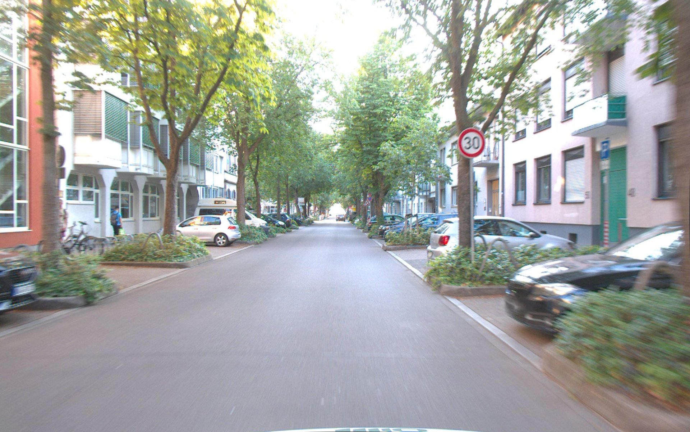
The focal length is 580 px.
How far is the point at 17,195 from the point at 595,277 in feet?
66.1

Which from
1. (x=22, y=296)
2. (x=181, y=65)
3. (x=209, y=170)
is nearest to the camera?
(x=22, y=296)

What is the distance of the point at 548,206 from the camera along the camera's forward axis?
24140mm

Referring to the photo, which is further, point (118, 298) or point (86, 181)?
point (86, 181)

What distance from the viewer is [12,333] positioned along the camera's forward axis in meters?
7.92

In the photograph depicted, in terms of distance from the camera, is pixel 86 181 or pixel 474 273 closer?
pixel 474 273

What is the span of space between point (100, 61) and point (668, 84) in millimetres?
13860

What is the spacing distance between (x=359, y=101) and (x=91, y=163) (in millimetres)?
17832

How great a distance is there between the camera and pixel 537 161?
25.9 meters

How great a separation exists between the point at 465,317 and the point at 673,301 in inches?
174

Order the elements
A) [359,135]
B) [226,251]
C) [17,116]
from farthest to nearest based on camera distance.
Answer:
1. [359,135]
2. [226,251]
3. [17,116]

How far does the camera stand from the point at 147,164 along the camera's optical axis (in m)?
30.1

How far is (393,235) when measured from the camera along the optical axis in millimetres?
25984

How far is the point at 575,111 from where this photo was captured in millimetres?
22263

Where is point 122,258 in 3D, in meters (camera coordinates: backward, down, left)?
(-17.31, 1.31, 6.81)

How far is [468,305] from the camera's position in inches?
398

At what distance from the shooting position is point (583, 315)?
17.7 ft

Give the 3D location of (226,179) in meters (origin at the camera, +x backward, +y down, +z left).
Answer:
(-56.57, -3.10, 12.11)

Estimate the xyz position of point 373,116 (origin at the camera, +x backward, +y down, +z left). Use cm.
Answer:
(-3772, -593, -151)

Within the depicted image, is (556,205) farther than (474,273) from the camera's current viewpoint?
Yes

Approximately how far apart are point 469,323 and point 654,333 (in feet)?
11.9

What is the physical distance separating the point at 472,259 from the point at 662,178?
724 cm

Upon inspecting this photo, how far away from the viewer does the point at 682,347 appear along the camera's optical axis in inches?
169
